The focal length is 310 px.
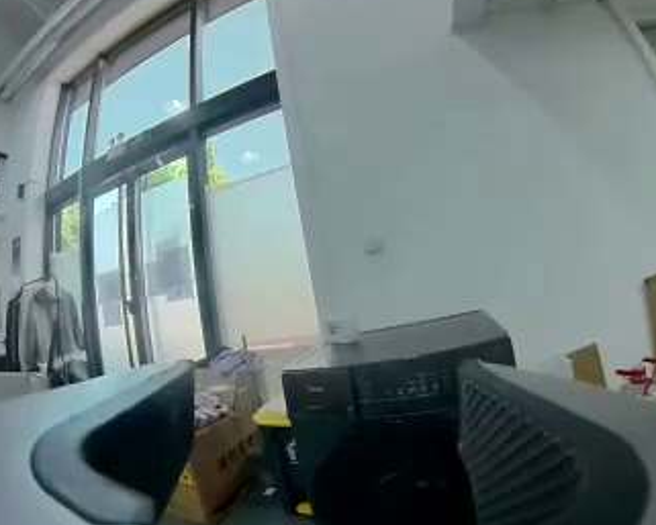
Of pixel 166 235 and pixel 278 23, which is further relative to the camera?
pixel 166 235

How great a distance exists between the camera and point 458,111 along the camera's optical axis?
1.513m

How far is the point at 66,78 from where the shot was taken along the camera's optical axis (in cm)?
342.6

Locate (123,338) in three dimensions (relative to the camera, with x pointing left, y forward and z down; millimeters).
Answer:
(1983, 2686, 786)

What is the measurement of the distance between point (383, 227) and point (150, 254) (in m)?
2.186

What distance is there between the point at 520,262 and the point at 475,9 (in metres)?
1.481

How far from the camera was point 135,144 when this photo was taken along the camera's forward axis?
8.666ft

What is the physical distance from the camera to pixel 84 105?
11.015 ft

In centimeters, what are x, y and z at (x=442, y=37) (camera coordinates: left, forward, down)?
(-71.9, 153.4, -136.1)

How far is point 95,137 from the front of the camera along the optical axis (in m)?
3.139

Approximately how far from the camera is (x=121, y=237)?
2721 millimetres

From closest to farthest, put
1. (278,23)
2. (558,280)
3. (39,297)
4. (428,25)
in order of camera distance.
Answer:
(558,280)
(428,25)
(278,23)
(39,297)

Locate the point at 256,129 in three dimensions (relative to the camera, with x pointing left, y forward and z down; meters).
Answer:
(0.593, 2.350, -1.090)

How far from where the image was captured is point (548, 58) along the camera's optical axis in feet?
4.428

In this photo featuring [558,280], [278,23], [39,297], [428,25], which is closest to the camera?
[558,280]

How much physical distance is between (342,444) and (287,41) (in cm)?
234.8

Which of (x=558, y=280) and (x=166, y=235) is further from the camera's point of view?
(x=166, y=235)

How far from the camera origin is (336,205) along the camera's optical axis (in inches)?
67.29

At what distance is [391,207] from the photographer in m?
1.616

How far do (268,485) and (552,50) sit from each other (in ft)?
9.961

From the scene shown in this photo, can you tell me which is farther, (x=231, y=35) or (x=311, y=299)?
(x=231, y=35)

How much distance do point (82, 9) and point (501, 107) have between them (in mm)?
5098

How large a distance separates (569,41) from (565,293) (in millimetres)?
1504
